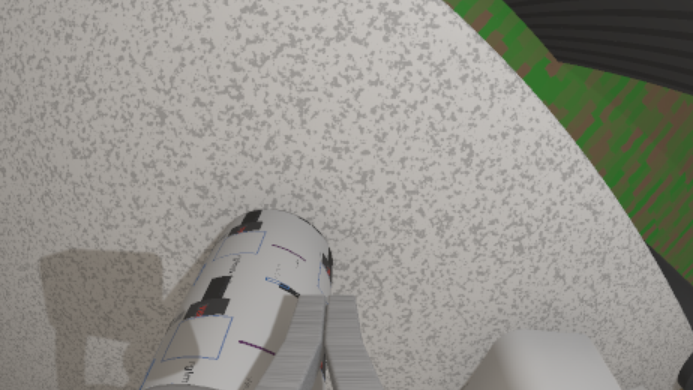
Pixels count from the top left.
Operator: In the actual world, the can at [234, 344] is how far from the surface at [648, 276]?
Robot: 28.0 cm
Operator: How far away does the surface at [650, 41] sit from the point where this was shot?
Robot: 51.0 cm
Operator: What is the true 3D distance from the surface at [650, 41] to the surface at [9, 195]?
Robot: 89.8 cm
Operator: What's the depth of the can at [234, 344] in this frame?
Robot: 10.7 cm
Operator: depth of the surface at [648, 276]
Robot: 21.6 cm
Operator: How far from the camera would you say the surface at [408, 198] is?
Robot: 19.5 cm
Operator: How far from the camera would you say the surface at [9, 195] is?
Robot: 19.7 cm
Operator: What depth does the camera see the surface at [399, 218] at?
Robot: 20.0 cm
